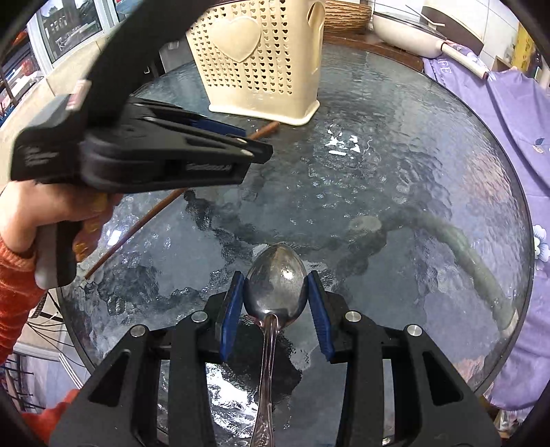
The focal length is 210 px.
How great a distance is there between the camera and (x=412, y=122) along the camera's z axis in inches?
8.35

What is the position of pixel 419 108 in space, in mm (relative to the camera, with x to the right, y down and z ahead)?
(221, -173, 233)

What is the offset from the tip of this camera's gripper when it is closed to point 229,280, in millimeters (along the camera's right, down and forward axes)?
(-31, 3, 7)

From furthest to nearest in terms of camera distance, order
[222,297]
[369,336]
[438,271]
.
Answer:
[438,271] → [222,297] → [369,336]

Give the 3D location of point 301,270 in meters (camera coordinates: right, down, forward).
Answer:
(0.015, 0.027, 0.116)

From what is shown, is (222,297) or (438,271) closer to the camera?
(222,297)

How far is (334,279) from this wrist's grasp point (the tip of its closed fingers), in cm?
3.8

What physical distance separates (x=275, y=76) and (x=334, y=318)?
0.641 feet

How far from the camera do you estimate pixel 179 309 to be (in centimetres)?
12.7

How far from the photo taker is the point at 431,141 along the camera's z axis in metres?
0.195

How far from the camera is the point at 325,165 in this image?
0.587 feet

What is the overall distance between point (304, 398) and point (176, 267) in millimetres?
127

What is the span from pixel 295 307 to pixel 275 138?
16.2 cm

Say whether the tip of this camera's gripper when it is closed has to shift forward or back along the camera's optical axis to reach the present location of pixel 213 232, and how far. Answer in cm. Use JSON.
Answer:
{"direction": "forward", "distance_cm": 2.5}

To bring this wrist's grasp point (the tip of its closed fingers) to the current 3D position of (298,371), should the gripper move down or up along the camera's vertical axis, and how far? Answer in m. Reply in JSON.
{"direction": "down", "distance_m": 0.055}

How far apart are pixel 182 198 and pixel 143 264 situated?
66 mm

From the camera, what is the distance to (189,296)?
0.433 feet

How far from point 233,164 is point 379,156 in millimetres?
154

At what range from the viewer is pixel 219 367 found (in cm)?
10.8

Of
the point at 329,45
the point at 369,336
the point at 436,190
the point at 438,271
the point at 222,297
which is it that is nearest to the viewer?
the point at 369,336

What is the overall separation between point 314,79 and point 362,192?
0.127 meters

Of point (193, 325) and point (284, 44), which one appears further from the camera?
point (284, 44)

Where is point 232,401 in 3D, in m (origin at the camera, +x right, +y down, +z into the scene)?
(-0.026, 0.113, 0.095)

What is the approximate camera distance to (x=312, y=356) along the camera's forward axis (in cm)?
10.9

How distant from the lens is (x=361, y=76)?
11.24 inches

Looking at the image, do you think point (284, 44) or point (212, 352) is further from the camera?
point (284, 44)

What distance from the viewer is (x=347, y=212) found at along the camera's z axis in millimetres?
155
